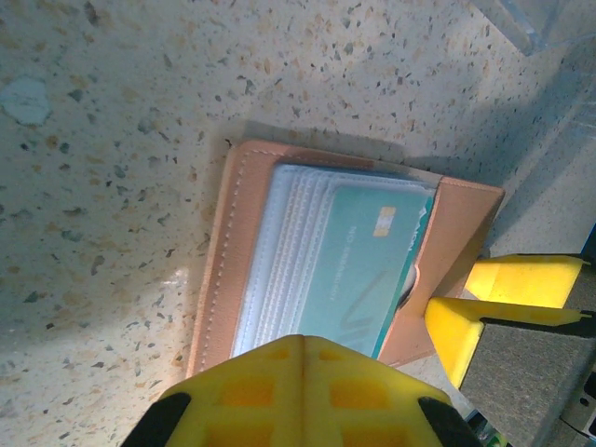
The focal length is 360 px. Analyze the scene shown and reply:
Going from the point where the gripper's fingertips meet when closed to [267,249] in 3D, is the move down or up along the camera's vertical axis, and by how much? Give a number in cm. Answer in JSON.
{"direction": "up", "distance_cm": 2.7}

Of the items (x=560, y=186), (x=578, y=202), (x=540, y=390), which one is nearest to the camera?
(x=540, y=390)

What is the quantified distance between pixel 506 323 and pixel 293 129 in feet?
0.377

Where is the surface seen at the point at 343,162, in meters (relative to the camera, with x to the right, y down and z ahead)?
(0.015, -0.020, 0.122)

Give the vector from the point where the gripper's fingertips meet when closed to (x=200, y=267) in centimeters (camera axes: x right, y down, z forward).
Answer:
(-2.9, -2.2, 1.0)

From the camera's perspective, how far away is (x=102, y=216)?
0.265 ft

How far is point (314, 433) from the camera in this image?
0.054 meters

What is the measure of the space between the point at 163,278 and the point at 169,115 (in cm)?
4.3

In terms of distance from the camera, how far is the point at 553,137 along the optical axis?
258 mm

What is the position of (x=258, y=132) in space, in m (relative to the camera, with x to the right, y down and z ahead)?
(-0.011, -0.025, 0.099)

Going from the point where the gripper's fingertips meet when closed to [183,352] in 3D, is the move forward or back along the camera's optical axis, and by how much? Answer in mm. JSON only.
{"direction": "forward", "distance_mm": 17}

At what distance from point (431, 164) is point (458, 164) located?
0.086 feet

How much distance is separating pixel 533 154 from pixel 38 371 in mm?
283

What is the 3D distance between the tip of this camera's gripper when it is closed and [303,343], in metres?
0.011

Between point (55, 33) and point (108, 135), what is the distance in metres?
0.020

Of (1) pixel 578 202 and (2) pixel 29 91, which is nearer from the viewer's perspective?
(2) pixel 29 91

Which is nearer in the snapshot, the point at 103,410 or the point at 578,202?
the point at 103,410

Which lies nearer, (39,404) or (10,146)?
(10,146)

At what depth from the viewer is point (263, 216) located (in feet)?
0.339

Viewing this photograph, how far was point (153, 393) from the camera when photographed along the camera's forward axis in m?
0.109

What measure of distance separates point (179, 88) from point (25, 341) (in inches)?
2.60

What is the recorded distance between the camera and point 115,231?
0.084 meters

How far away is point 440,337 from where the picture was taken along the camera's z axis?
17.4cm

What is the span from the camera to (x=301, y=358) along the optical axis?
77 mm

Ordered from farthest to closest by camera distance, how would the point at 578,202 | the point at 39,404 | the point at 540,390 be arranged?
the point at 578,202
the point at 540,390
the point at 39,404

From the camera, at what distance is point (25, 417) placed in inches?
3.40

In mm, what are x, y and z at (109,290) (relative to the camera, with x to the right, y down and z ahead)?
(-46, 16, 88)
